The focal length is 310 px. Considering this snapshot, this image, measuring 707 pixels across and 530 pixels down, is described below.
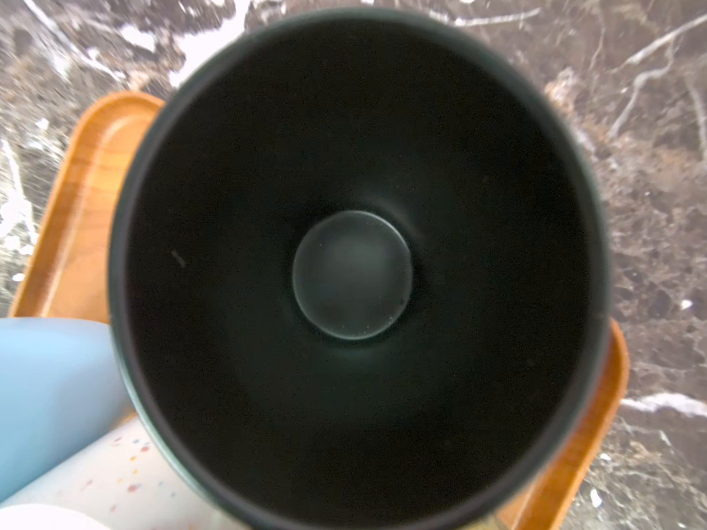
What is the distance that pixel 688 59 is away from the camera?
0.161m

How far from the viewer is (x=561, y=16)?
16.4cm

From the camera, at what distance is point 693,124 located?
161 millimetres

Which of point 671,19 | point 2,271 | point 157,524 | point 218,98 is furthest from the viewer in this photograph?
point 2,271

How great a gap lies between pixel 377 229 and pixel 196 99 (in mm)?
97

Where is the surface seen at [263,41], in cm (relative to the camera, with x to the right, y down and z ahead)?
(-1.7, -3.8, 5.6)

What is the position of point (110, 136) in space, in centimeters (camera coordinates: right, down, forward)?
(-14.4, -7.1, 17.2)

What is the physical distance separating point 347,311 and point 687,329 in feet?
0.547

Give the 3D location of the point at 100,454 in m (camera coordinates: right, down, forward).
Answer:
(-0.088, 0.062, 0.100)

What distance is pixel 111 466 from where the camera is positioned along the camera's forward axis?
95mm

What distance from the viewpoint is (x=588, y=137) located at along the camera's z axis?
164 mm

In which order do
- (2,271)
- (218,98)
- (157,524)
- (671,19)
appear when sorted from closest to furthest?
(218,98), (157,524), (671,19), (2,271)

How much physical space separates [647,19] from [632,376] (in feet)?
0.540

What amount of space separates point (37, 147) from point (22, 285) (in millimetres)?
82

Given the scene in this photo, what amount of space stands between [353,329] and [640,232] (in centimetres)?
14.9

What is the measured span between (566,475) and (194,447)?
17.5 cm

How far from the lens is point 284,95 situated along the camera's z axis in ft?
0.225

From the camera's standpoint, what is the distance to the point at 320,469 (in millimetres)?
72

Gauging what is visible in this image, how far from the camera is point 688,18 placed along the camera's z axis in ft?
0.528

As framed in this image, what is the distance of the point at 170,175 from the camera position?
61 mm

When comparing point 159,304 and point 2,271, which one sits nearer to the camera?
point 159,304

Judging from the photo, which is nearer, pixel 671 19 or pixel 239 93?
pixel 239 93

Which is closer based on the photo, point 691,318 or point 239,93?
point 239,93
